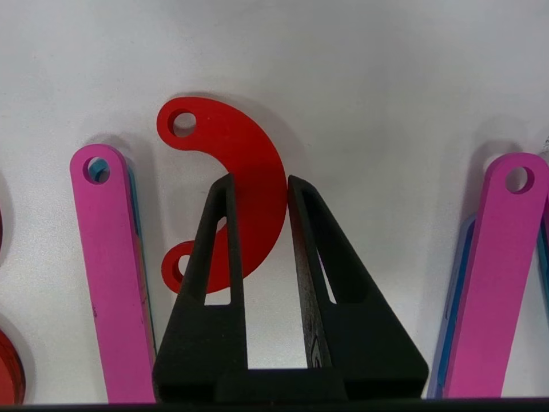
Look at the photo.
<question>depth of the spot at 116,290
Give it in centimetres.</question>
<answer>~13.6 centimetres</answer>
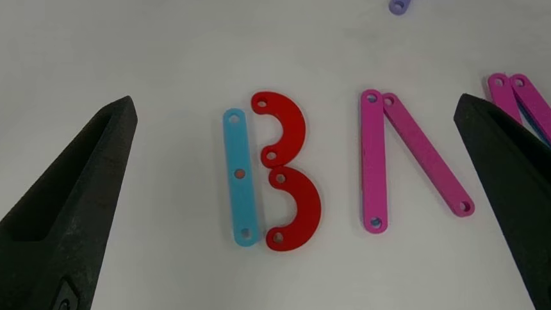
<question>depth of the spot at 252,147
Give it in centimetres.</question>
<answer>~37.3 centimetres</answer>
